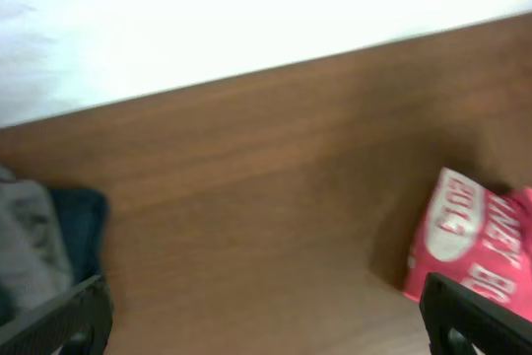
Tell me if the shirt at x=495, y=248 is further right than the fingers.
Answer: yes
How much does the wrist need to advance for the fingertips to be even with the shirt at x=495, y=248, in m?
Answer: 0.224
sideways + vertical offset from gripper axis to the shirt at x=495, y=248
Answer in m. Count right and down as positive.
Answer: [0.262, 0.161]
